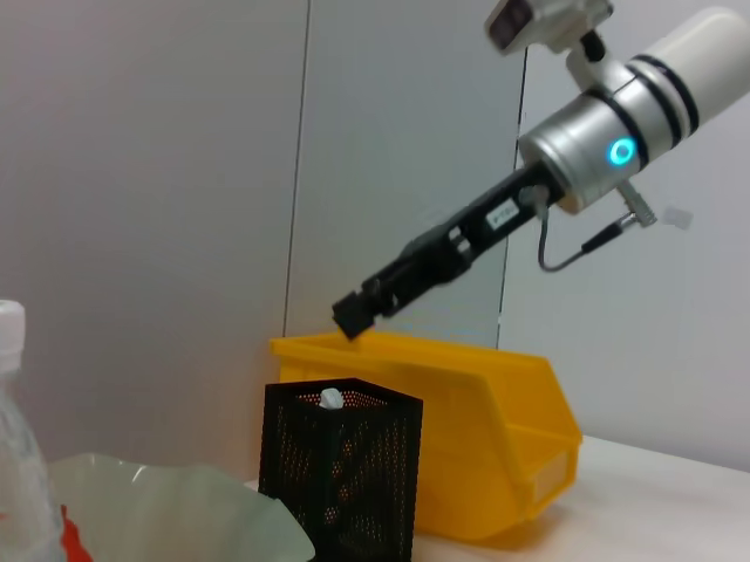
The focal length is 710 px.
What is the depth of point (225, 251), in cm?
54.3
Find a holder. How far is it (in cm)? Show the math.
Pixel: (341, 470)
Opposite edges: (260, 464), (416, 476)
Size in the image = √((416 − 260)² + (476 − 464)²) = 156 px
Actual size ≈ 9.5 cm
Depth = focal length × actual size ÷ size in the image = 710 × 9.5 ÷ 156 = 43.2 cm
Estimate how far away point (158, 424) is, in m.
0.511
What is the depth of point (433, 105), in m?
0.754
